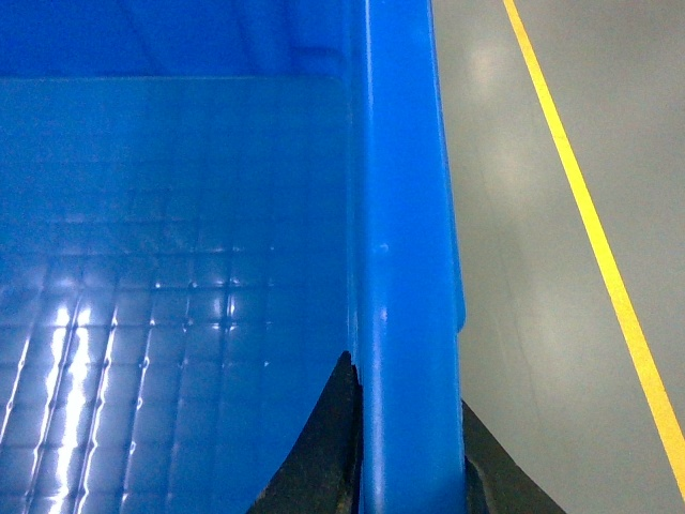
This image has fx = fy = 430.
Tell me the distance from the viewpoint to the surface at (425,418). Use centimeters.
Roughly 6.7 centimeters.
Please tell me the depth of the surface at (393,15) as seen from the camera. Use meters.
It's roughly 0.090 meters from the lens.
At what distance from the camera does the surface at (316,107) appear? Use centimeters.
Depth: 28.1 centimeters.
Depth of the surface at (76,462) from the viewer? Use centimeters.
21.3 centimeters from the camera.
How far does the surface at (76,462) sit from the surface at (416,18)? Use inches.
Estimated: 9.7 inches.
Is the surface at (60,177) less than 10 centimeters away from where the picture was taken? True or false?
false
